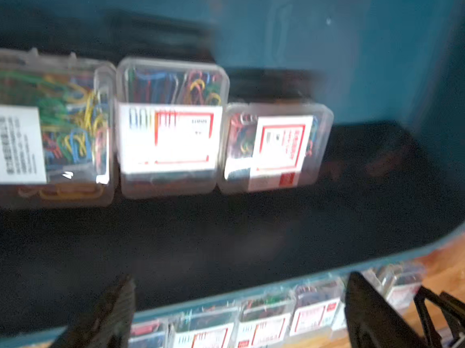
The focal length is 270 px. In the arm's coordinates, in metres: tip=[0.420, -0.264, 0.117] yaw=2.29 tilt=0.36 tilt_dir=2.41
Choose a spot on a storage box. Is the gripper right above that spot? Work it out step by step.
Storage box: pixel (392, 5)
Where the gripper would land: (198, 180)
Gap right in the image ~ 0.136 m
Gap up in the image ~ 0.084 m
Image right, in the arm's axes = (cos(yaw), sin(yaw)) = (cos(2.29), sin(2.29)) = (-0.659, 0.752)
Image up, in the arm's axes = (-sin(yaw), cos(yaw)) = (-0.752, -0.659)
Move = gap right * image right + gap up * image up = 0.136 * (-0.659, 0.752) + 0.084 * (-0.752, -0.659) = (-0.153, 0.047) m
Goal = tip + move = (0.420, -0.264) + (-0.153, 0.047) = (0.267, -0.217) m
Length of the move = sqrt((-0.153)**2 + 0.047**2) = 0.160 m
Lined up (within 0.02 m)? 0.160 >= 0.02, so no
